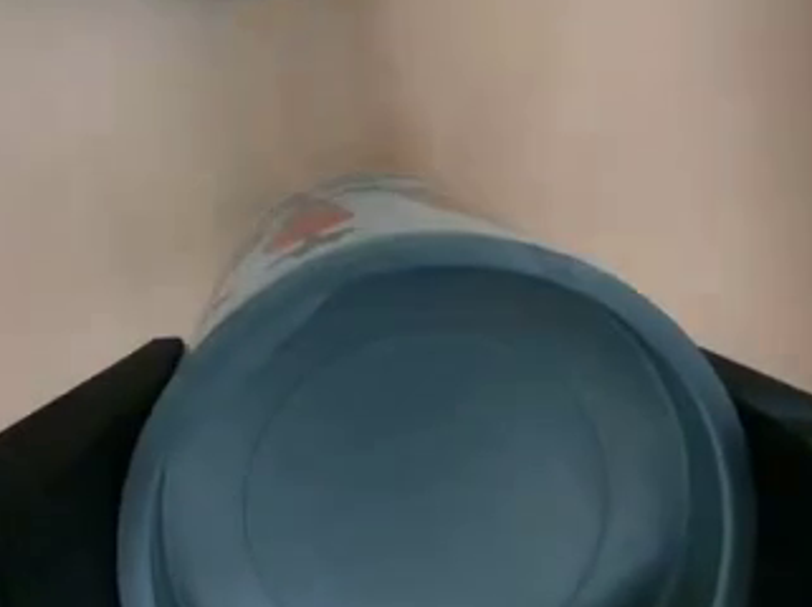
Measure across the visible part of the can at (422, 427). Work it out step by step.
Actual size ≈ 5.9 cm
Edges: (147, 427), (737, 427)
Apparent size = 737 - 147 = 590 px
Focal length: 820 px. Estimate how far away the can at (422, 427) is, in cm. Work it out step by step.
Distance from the camera = focal length * actual size / apparent size = 820 * 5.9 / 590 = 8.2 cm
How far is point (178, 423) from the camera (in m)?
0.078
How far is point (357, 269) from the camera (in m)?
0.078
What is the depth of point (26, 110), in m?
0.180
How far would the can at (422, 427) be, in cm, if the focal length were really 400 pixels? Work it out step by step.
Distance from the camera = focal length * actual size / apparent size = 400 * 5.9 / 590 = 4.0 cm
